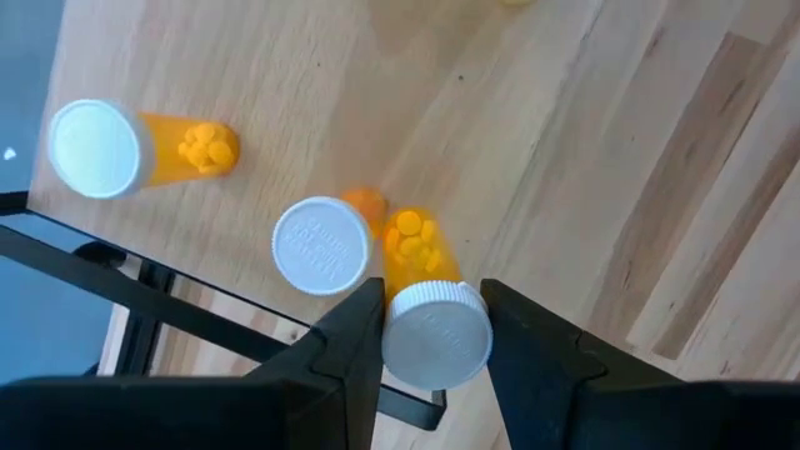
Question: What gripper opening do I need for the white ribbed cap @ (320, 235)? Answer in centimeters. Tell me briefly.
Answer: Roughly 2.7 cm.

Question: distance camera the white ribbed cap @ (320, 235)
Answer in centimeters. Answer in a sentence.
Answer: The depth is 10.7 cm.

